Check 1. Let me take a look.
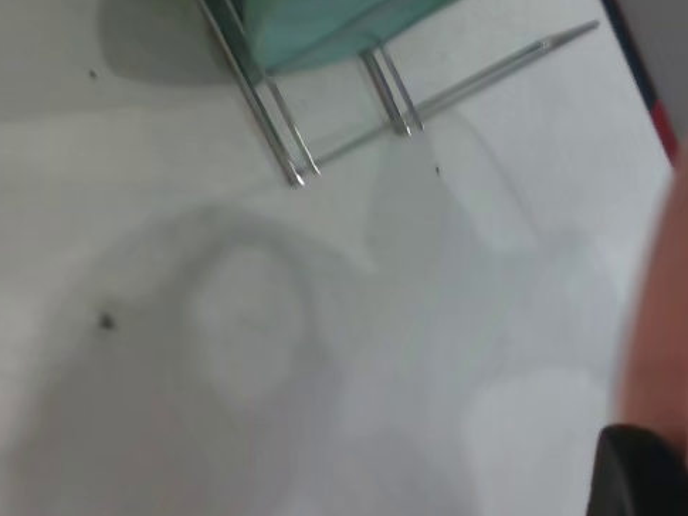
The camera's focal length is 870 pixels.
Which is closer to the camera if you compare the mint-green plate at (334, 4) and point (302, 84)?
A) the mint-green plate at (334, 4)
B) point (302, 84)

A

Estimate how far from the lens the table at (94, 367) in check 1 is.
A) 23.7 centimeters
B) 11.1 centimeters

A

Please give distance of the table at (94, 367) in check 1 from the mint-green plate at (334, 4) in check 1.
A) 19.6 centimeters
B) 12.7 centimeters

B

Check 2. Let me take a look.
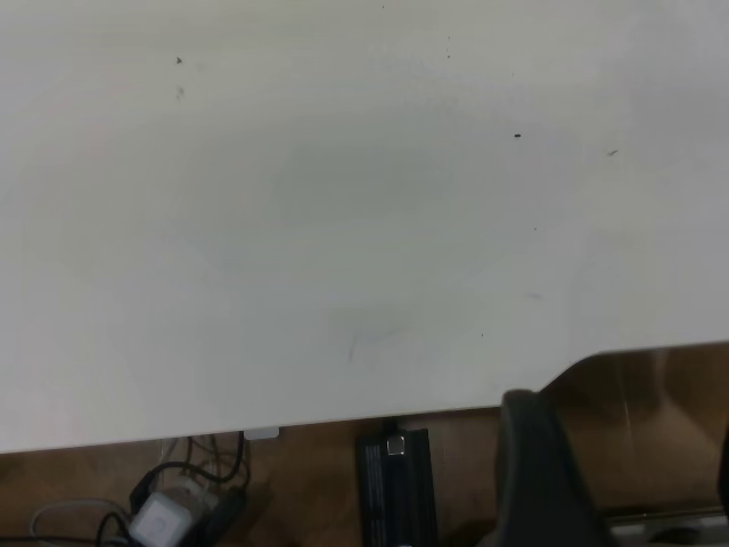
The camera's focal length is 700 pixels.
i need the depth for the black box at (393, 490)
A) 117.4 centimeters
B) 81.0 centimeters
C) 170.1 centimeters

A

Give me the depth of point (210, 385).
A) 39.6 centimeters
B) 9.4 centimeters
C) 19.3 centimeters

A

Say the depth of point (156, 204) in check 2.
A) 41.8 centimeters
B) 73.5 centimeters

A

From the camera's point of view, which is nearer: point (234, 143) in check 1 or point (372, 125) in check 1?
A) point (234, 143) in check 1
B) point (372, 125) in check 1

A

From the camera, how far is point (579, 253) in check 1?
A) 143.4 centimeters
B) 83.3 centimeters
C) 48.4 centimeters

C

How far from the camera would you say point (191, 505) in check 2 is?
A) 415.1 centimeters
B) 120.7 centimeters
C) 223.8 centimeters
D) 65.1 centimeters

B

